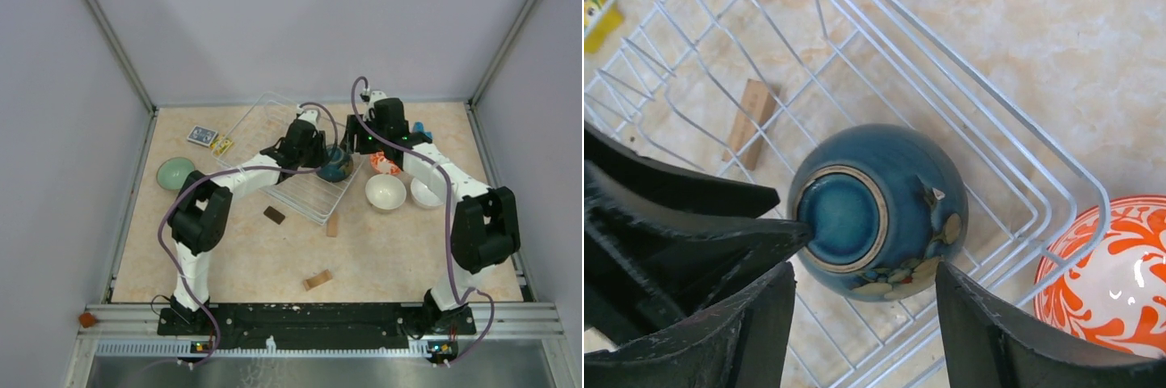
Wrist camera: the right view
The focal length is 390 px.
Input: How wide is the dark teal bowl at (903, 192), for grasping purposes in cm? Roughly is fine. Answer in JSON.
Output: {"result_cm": 10}
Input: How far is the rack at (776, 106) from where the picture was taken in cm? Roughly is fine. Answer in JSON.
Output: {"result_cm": 34}
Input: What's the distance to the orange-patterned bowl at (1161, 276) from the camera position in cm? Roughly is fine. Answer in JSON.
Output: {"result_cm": 24}
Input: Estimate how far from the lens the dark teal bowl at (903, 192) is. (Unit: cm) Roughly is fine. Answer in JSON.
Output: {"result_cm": 21}
